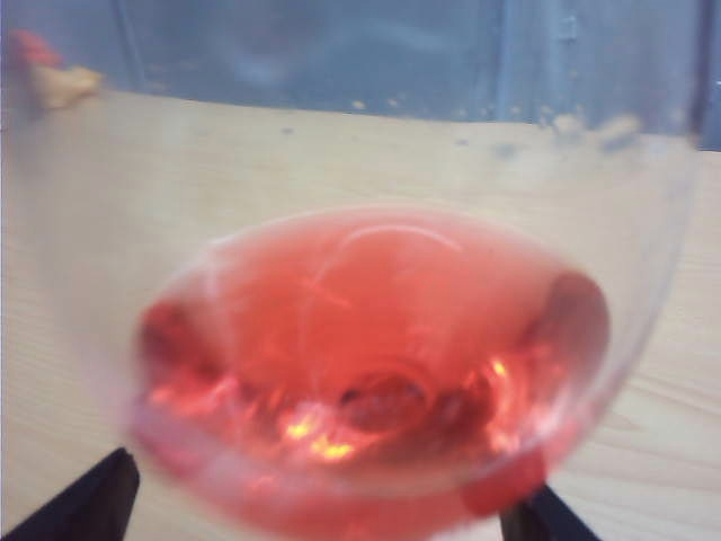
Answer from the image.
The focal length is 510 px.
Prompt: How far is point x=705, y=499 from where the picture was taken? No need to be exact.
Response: 18 cm.

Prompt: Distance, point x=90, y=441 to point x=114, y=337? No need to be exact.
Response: 7 cm.

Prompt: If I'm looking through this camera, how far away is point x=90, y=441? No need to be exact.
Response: 23 cm.

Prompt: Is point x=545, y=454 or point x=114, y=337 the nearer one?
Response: Point x=545, y=454.

